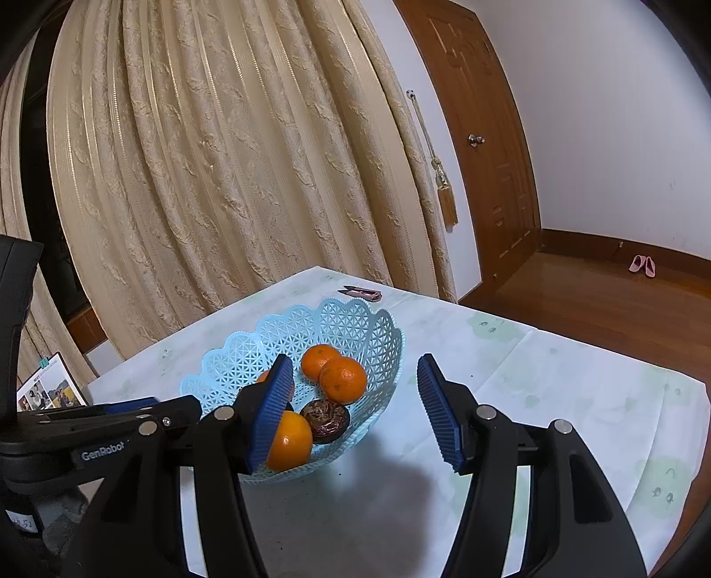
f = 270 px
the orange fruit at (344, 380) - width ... 1.5 inches
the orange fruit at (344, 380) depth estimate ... 8.0 inches
